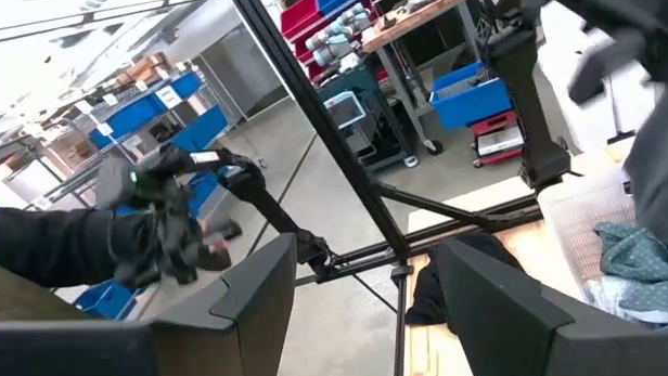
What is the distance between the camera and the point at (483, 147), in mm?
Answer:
Around 2240 mm
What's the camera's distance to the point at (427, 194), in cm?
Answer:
Around 233.5 cm
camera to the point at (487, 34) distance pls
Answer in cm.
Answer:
Around 57.3 cm
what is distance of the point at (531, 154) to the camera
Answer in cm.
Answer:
Around 66.1 cm
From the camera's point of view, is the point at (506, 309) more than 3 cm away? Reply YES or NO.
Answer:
YES
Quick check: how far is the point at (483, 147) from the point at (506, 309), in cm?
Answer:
Around 237.4 cm
